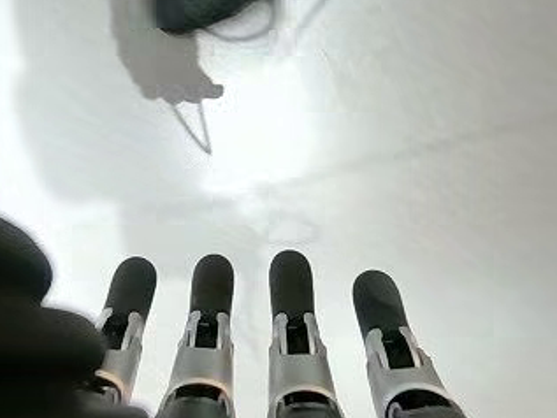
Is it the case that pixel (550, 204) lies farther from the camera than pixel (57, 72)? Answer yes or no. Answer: Yes.
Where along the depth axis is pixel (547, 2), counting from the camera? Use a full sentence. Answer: Pixel (547, 2) has a depth from the camera of 64.2 centimeters.
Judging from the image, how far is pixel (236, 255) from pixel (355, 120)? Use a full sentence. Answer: The distance separating pixel (236, 255) and pixel (355, 120) is roughly 21.2 centimeters.
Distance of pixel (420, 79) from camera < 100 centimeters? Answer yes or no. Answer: Yes.
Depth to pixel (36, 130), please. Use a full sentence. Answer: From where the picture was taken, pixel (36, 130) is about 58.8 centimeters away.
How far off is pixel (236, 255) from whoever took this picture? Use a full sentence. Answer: The camera sees pixel (236, 255) at a depth of 66.0 centimeters.
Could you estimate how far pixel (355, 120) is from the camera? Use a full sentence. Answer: Along the camera's viewing axis, pixel (355, 120) is 64.1 centimeters out.
